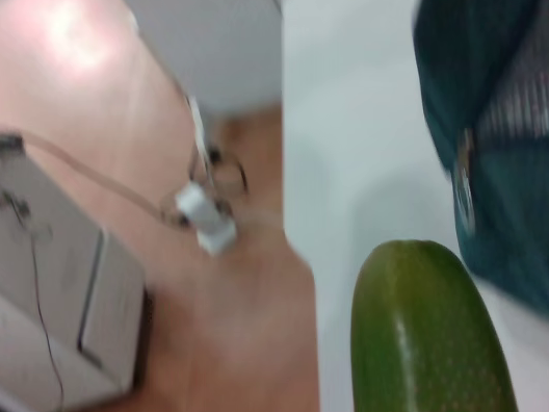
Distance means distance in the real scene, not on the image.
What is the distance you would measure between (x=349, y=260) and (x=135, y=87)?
2142 millimetres

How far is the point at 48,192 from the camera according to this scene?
4.579ft

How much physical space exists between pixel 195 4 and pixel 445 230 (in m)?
1.39

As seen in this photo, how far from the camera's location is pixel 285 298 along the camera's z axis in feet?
4.78

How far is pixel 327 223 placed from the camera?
0.47 metres

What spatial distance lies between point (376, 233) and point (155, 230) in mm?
1432

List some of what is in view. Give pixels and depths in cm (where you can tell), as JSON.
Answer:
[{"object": "bag", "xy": [514, 118]}, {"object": "wooden floor", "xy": [250, 336], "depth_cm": 142.7}, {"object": "grey box", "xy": [43, 306], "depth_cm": 125.0}]

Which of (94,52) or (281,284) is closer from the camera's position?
(281,284)

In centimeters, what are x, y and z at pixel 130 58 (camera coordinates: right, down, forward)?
(-58.7, -60.1, 260.7)

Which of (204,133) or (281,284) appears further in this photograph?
(204,133)

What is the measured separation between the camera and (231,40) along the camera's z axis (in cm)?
173.6

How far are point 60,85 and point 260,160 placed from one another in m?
1.29

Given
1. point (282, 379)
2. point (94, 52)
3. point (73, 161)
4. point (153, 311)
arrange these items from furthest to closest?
point (94, 52) > point (73, 161) > point (153, 311) > point (282, 379)

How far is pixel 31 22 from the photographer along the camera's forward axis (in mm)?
3240

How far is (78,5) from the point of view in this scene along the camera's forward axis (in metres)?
3.14

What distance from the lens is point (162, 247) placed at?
5.757 ft

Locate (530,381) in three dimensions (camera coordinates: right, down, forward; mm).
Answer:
(139, 95, 340)

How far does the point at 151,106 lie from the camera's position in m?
2.31
